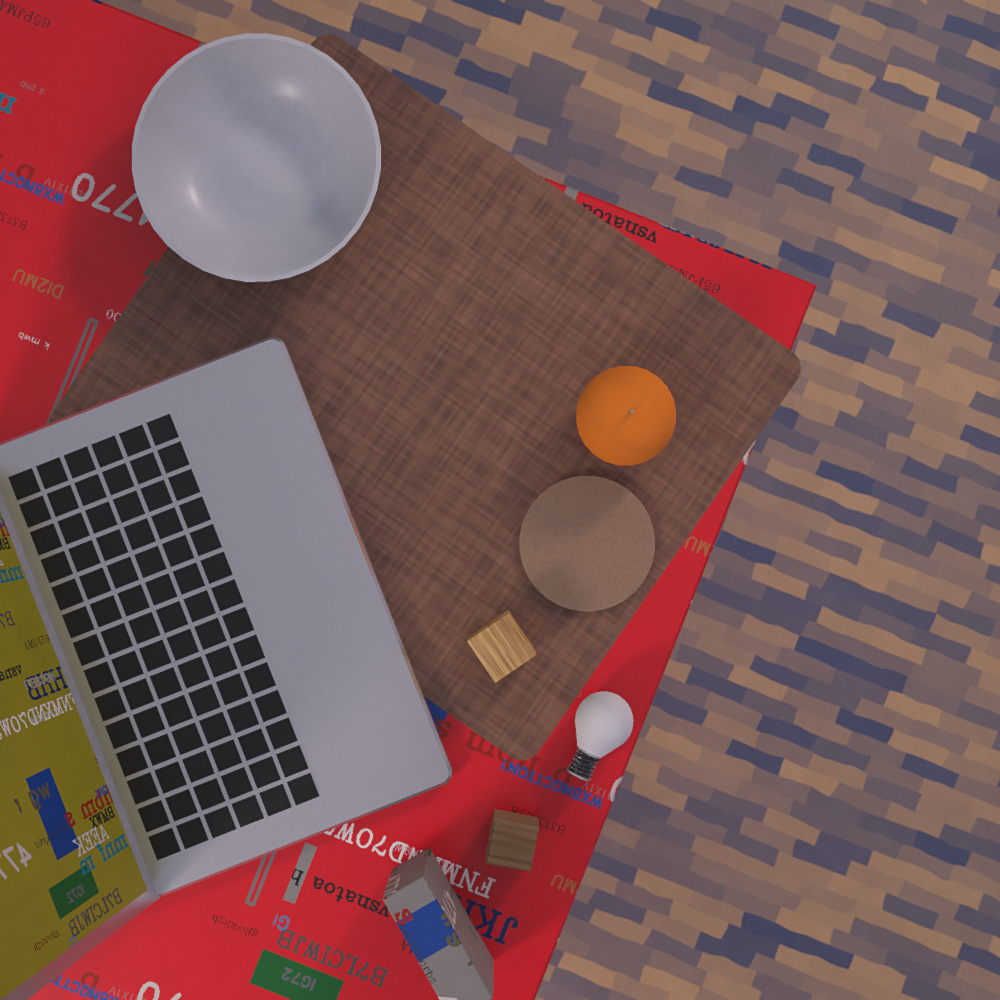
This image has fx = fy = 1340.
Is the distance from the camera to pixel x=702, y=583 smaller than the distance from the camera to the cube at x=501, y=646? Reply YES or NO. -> NO
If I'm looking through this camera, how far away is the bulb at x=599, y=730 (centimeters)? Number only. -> 83
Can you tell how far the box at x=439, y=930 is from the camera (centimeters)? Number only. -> 80
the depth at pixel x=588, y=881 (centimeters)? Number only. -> 172
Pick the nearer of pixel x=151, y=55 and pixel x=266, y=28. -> pixel x=151, y=55
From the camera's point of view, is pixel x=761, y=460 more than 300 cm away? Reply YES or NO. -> NO
